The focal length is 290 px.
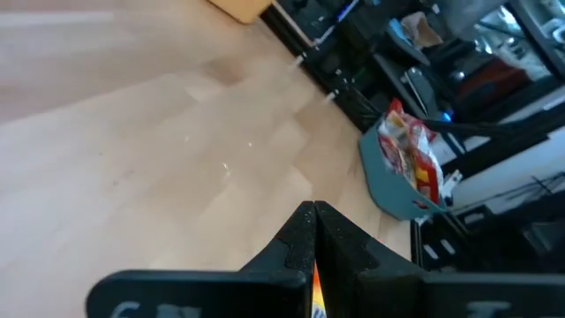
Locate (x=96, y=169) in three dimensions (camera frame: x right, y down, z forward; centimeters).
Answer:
(-14.8, 0.6, 22.2)

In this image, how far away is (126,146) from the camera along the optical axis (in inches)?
9.82

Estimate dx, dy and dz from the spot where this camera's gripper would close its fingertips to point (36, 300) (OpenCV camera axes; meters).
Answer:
(-0.152, 0.060, 0.052)

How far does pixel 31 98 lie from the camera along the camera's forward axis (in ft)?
0.710

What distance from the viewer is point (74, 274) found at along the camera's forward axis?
7.05 inches

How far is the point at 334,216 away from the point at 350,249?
0.073 ft

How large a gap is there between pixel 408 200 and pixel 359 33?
13.61 inches

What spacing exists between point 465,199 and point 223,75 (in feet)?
11.326

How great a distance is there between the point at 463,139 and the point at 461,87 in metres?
3.080

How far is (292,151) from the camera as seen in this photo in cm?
42.8

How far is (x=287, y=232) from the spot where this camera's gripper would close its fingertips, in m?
0.033

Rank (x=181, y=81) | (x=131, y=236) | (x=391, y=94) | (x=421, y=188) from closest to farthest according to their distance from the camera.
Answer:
(x=131, y=236)
(x=181, y=81)
(x=421, y=188)
(x=391, y=94)

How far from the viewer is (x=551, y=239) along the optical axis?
63.9 centimetres

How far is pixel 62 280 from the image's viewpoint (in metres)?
0.174

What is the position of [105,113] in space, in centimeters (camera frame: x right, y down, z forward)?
(-16.0, -4.3, 25.2)

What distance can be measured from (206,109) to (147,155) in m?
0.107

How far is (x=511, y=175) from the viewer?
9.292 ft

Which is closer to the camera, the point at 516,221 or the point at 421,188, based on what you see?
the point at 421,188

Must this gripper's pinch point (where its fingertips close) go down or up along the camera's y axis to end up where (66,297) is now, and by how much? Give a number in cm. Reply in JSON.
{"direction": "down", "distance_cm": 6.3}

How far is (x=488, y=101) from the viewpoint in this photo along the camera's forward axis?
10.293 feet

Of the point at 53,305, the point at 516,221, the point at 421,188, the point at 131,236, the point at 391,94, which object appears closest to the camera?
the point at 53,305

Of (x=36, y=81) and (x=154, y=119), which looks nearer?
(x=36, y=81)

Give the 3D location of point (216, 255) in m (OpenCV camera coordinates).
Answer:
(-0.061, 0.083, 0.253)

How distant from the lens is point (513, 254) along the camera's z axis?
0.669 meters

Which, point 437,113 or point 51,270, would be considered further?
point 437,113

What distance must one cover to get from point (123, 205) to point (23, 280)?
0.072m

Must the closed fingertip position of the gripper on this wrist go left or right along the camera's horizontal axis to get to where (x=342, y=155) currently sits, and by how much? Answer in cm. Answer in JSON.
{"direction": "right", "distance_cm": 9.7}
